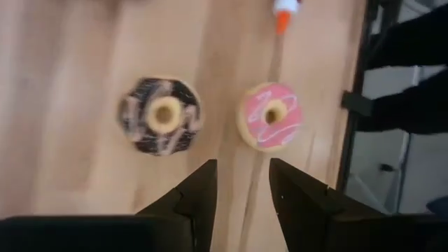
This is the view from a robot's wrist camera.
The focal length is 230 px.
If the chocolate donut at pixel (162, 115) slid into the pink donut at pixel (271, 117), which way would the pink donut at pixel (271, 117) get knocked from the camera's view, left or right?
right

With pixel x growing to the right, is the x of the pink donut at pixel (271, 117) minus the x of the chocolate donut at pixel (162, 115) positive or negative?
positive

